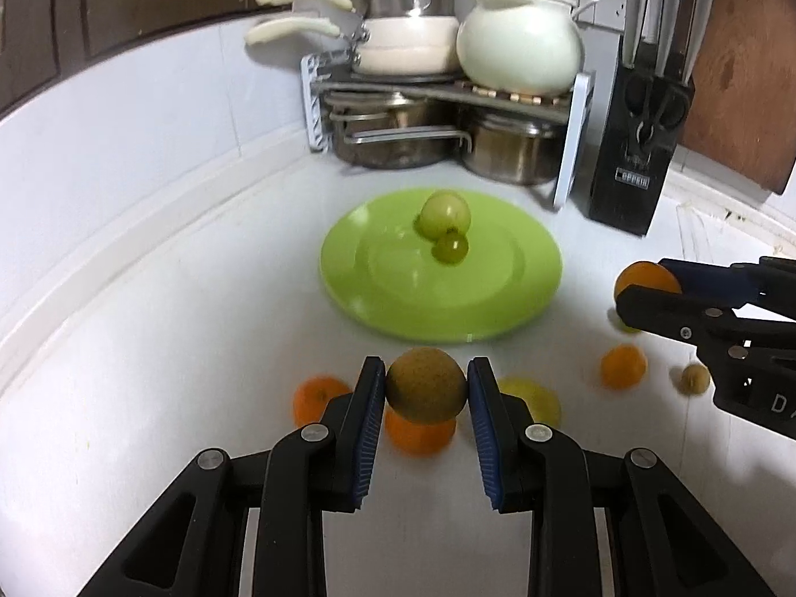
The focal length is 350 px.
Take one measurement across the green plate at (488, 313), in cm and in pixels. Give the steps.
Actual size: about 21.6 cm
Edge pixels: (319, 257), (561, 275)
Apparent size = sqrt((561 - 319)^2 + (275 - 257)^2) = 243 px
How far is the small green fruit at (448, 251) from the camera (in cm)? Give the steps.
Actual size: about 3.2 cm
Edge pixels: (441, 263), (461, 234)
Apparent size = sqrt((461 - 441)^2 + (263 - 234)^2) = 35 px
Distance = focal length * actual size / apparent size = 350 * 3.2 / 35 = 32.0 cm
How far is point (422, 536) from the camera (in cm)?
15.8
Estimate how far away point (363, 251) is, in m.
0.332
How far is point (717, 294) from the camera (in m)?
0.125
